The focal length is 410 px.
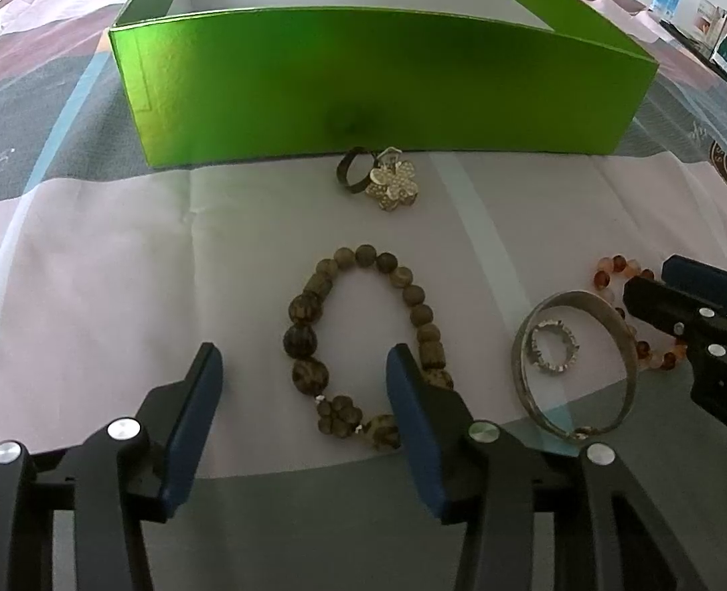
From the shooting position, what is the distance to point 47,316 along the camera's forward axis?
0.394ft

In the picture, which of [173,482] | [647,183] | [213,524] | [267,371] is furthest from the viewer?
[647,183]

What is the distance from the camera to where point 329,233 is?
15.9 cm

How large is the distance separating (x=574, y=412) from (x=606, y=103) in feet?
0.533

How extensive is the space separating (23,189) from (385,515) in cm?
21.3

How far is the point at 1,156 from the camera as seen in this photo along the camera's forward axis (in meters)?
0.156

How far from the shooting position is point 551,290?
0.161 meters

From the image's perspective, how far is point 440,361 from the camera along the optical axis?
134 millimetres

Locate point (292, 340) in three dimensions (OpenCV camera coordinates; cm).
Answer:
(-2.2, 1.4, 12.9)

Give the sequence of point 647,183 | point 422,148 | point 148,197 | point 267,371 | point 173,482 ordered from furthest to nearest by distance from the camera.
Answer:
point 647,183 > point 422,148 > point 148,197 > point 267,371 > point 173,482

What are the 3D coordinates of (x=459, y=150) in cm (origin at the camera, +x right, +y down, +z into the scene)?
(5.1, -7.2, 19.7)

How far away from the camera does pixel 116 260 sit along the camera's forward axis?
0.452 feet

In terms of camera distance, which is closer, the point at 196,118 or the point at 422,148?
the point at 196,118

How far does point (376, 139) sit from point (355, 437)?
0.421 ft

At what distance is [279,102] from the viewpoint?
149 mm

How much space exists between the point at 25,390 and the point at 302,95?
15.5cm

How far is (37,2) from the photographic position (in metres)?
0.288

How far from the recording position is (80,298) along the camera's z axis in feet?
0.416

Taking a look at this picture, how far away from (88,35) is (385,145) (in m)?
0.282

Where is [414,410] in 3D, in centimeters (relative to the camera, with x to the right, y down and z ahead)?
(1.2, 2.7, 9.3)

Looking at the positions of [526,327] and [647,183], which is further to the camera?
[647,183]

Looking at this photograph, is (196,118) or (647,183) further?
(647,183)

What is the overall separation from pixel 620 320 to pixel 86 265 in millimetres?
220
